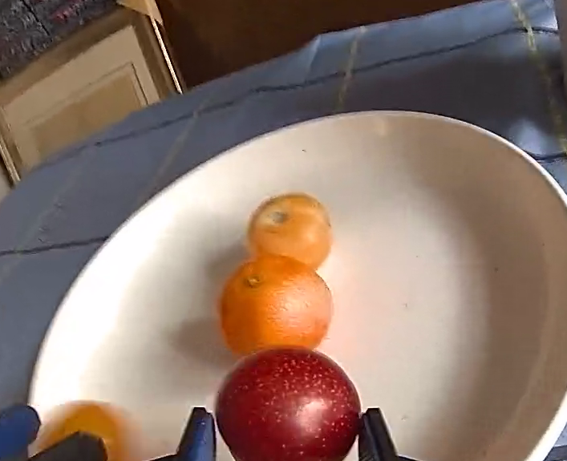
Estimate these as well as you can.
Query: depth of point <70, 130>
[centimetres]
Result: 120.5 centimetres
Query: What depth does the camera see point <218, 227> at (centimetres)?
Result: 28.9 centimetres
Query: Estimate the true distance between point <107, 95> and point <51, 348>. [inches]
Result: 40.6 inches
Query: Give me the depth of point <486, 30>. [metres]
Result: 0.367 metres
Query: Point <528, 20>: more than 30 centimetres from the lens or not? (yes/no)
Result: Yes
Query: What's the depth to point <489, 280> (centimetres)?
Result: 18.9 centimetres
